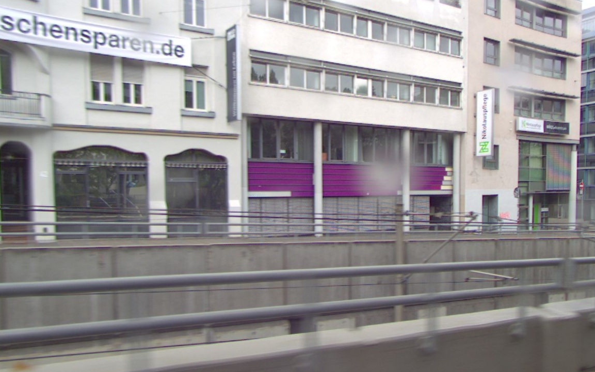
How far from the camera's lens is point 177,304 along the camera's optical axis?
10.8 m

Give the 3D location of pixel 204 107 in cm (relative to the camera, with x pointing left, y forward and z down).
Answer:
(426, 2338, -340)

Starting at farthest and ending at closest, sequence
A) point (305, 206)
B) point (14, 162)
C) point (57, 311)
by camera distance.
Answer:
point (305, 206), point (14, 162), point (57, 311)

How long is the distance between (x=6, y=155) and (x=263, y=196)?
1153cm

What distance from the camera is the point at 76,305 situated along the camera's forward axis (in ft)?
32.2

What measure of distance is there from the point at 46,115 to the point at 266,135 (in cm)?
1396

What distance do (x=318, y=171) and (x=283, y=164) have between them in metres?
1.93

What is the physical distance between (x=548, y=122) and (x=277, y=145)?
22840 millimetres

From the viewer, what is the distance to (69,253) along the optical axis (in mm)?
9763

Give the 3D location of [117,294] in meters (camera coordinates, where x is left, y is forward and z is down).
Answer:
(3.66, 10.21, 2.13)

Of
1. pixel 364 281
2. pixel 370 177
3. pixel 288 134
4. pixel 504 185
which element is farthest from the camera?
pixel 504 185

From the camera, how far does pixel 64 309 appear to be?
9706 mm

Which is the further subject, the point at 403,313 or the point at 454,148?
the point at 454,148

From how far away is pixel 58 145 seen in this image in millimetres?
19802

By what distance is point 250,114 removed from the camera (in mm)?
26429

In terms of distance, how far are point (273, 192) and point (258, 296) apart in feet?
47.2

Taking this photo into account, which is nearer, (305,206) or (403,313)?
(403,313)

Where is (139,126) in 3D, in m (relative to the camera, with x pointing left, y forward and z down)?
(6.61, 21.41, -2.40)

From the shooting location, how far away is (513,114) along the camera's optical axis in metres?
35.7

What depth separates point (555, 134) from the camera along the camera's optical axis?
39.0 meters

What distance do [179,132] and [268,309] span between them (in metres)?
12.4

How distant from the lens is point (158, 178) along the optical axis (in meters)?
21.9

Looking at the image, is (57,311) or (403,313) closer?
(57,311)
